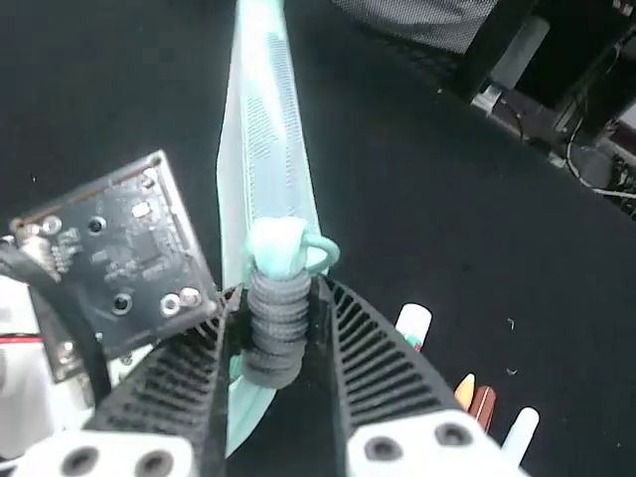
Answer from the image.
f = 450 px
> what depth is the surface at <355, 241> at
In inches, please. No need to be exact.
Around 13 inches.
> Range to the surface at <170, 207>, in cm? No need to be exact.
The depth is 11 centimetres.
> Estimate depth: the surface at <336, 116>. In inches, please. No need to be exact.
Roughly 16 inches.
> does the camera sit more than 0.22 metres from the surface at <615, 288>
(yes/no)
Yes
